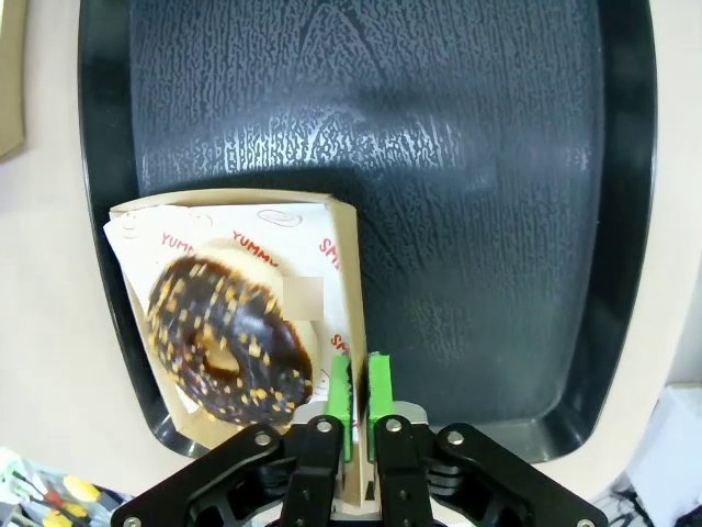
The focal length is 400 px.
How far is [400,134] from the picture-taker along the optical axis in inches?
7.02

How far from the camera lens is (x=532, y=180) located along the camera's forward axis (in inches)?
7.15

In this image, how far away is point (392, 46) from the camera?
0.164 metres

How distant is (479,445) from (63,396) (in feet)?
1.096

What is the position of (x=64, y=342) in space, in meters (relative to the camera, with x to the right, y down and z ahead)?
(-0.218, 0.053, 0.243)

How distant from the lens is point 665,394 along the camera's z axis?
4.038 feet

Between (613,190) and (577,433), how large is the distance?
152 mm

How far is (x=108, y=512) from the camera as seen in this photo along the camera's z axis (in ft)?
1.774

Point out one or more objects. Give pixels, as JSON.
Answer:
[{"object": "chocolate donut", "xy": [225, 340]}]

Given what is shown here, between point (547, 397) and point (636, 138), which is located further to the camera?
point (547, 397)

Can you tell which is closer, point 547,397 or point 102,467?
point 547,397

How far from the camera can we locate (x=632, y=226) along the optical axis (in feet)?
0.553

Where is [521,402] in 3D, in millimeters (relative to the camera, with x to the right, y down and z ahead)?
(108, 83, 230)

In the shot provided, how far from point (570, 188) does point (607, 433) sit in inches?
7.79

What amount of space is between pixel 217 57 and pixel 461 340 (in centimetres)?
19.7

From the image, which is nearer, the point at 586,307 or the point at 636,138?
the point at 636,138

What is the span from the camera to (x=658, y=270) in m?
0.199

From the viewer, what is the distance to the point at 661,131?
170 mm
